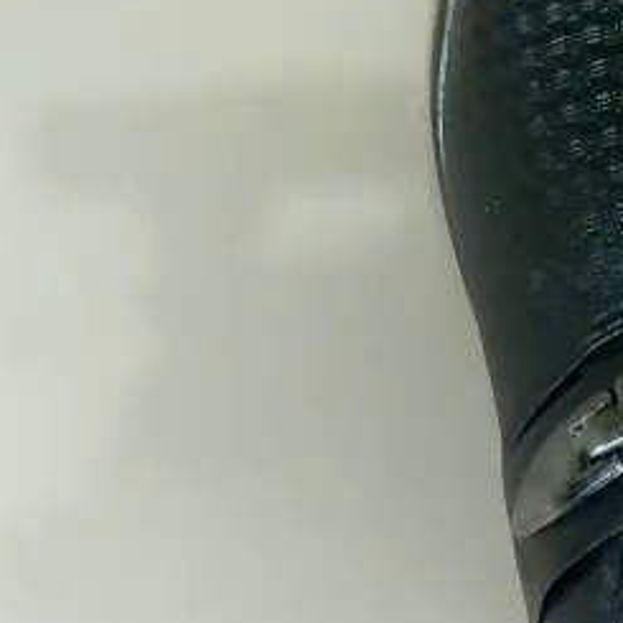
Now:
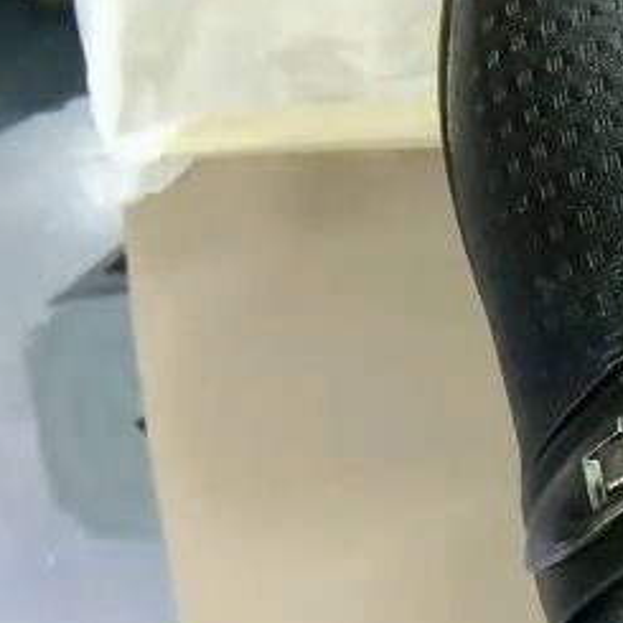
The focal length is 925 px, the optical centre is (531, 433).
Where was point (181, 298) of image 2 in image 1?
out of view
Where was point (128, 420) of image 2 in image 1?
out of view
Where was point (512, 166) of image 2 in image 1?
on the gripper
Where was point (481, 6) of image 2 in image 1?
on the gripper
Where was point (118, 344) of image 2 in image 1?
out of view
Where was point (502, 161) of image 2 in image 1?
on the gripper
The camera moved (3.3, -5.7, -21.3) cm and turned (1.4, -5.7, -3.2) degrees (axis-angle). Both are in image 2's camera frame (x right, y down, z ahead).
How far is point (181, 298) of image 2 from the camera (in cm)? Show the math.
Same point in image 1: out of view, so can't triangulate
Estimated depth: about 36.3 cm
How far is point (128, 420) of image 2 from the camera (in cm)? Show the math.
Same point in image 1: out of view, so can't triangulate
Estimated depth: about 86.8 cm
